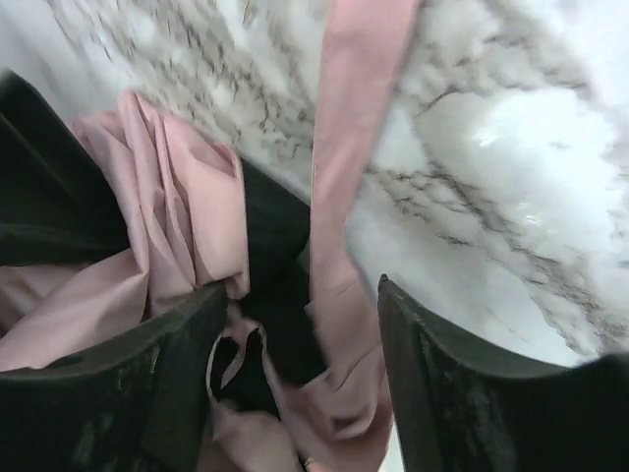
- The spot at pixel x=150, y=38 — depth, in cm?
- about 15.4 centimetres
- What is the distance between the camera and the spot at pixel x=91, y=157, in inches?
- about 5.6 inches
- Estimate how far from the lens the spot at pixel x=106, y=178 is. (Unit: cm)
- about 14.3 centimetres
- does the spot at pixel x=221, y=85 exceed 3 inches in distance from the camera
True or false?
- true
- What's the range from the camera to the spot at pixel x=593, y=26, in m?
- about 0.118 metres
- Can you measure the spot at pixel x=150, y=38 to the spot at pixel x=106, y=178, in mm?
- about 60 millimetres
